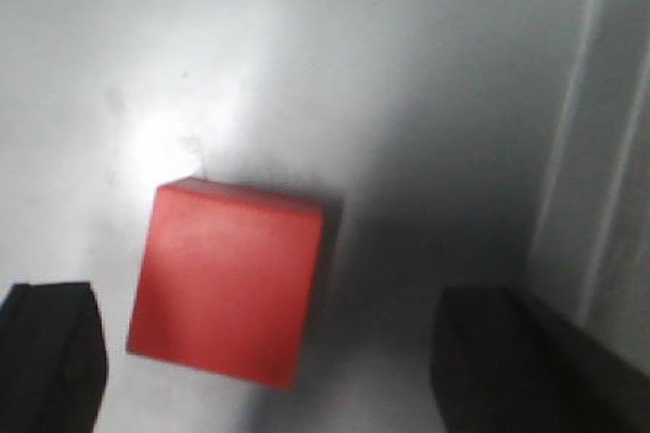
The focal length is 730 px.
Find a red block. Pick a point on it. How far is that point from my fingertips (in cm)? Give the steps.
Where the fingertips would meet: pixel (258, 327), depth: about 12.0 cm
Red block: pixel (231, 252), depth: about 14.9 cm
Ahead = object depth - fingertip depth = 14.9 - 12.0 = 2.9 cm
Right of the fingertips: about -0.5 cm
Down from the fingertips: about -0.8 cm
Distance = sqrt(ahead^2 + right^2 + down^2) = sqrt(2.9^2 + (-0.5)^2 + (-0.8)^2) = 3.0 cm
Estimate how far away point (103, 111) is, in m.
0.191
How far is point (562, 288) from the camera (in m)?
0.169
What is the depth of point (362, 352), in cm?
18.4
